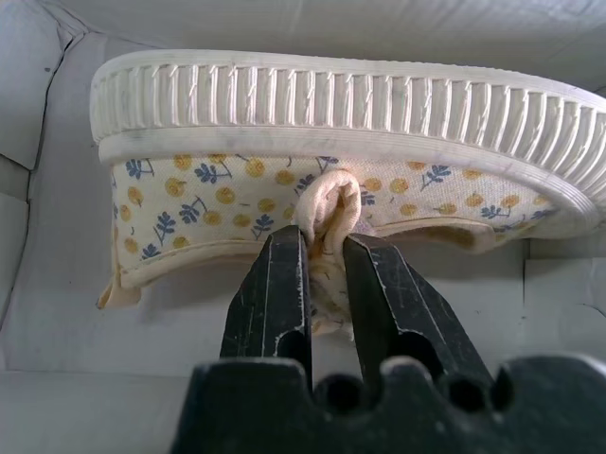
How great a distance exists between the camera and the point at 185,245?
0.392 ft

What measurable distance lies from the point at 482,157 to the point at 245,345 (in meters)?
0.083

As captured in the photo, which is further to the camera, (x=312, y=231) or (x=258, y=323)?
(x=312, y=231)

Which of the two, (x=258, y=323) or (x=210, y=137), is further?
(x=210, y=137)

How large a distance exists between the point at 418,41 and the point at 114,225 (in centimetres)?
12.0

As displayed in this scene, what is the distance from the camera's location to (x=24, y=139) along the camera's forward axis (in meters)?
0.137

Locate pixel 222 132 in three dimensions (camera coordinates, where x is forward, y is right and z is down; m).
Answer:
(0.100, -0.020, -0.025)

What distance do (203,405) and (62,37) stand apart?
0.517ft

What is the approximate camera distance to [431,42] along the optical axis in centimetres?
12.6

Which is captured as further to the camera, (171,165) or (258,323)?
(171,165)

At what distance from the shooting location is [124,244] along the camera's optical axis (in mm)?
122

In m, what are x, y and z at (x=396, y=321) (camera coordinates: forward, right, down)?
(0.066, 0.017, 0.017)

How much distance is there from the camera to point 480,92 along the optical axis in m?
0.097

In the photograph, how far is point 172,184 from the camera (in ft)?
0.360

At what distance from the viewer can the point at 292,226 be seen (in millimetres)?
113

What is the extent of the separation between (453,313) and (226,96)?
74 millimetres

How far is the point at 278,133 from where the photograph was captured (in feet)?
0.326

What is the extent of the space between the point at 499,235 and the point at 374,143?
0.066 m

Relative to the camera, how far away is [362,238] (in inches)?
4.31

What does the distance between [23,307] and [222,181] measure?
0.319ft

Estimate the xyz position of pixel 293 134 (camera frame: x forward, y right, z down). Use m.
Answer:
(0.099, -0.001, -0.024)
